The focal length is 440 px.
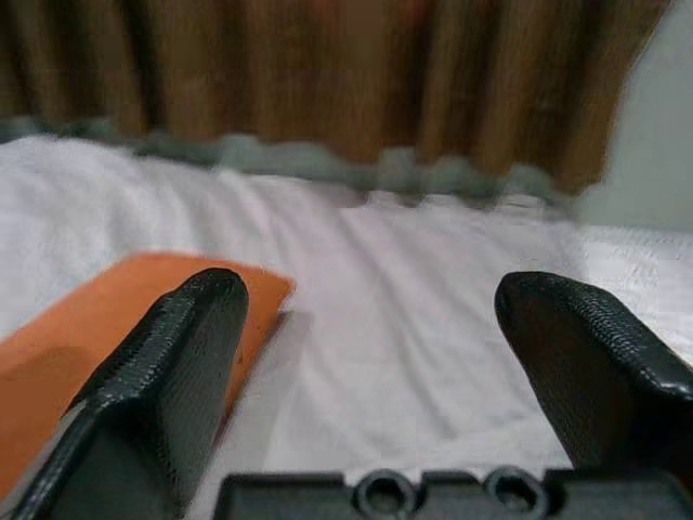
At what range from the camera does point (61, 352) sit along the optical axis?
0.360 m

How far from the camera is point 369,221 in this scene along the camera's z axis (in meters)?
0.823

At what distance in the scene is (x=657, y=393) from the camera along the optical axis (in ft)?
0.197

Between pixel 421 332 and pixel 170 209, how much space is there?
1.664 feet

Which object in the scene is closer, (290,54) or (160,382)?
(160,382)

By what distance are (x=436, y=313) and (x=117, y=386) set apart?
0.558 m

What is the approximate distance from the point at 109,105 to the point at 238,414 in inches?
30.41

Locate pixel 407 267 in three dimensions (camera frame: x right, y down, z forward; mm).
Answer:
(97, 15, 695)

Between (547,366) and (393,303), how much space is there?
0.523 m

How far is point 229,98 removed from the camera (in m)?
0.927

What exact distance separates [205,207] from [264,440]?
0.524 metres

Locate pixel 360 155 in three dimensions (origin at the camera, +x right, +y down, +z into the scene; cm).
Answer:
(2.5, -18.7, 80.6)

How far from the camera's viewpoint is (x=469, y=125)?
0.826 meters

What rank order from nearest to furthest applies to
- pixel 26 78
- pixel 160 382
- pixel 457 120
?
pixel 160 382 → pixel 457 120 → pixel 26 78

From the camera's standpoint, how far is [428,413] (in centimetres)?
43.8

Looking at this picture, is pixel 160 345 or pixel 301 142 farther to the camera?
pixel 301 142

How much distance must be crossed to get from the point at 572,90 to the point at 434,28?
26.0 cm

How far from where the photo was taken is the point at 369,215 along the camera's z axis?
0.845 m

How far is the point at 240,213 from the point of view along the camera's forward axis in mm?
808

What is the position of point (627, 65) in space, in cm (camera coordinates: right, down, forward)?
(44.7, -30.5, 69.3)

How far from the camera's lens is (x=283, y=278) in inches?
21.47

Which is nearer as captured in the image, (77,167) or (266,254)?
(266,254)

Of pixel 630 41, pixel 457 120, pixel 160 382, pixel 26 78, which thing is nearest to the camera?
pixel 160 382
